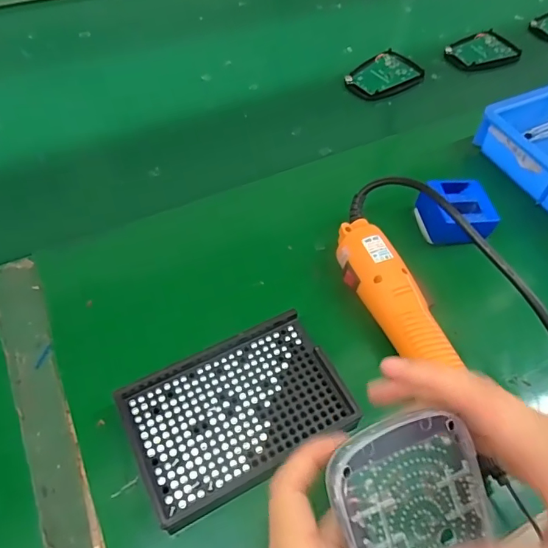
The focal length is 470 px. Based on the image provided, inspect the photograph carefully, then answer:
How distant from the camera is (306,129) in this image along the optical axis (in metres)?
0.500

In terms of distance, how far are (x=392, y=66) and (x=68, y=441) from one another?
0.518 m

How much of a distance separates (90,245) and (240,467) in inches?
8.91

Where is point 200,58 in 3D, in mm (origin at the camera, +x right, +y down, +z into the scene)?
(-89, -260, 564)

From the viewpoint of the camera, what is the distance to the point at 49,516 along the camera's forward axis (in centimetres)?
28.2

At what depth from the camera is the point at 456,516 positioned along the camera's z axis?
0.654 feet

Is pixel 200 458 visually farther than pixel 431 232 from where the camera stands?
No

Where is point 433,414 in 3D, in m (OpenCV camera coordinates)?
(0.069, 0.061, 0.203)

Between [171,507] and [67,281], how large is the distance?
7.70 inches

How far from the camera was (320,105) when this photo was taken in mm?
521

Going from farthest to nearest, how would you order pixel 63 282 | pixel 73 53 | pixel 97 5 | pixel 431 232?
1. pixel 97 5
2. pixel 73 53
3. pixel 431 232
4. pixel 63 282

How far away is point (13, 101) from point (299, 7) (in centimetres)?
38.0

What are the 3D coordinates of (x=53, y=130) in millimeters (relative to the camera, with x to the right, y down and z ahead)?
(-227, -148, 484)

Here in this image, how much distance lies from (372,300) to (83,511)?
234mm

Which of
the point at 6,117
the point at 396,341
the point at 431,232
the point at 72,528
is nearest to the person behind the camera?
the point at 72,528

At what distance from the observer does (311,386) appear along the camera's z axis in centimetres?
32.0

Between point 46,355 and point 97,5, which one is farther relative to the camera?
point 97,5

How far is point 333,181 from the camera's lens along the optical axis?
465 mm

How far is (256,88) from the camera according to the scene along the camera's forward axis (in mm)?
538

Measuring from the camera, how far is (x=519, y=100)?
0.454 meters

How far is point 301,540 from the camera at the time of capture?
0.573ft

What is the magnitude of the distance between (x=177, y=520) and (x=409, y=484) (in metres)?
0.142

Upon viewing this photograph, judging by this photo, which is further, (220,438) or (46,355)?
(46,355)
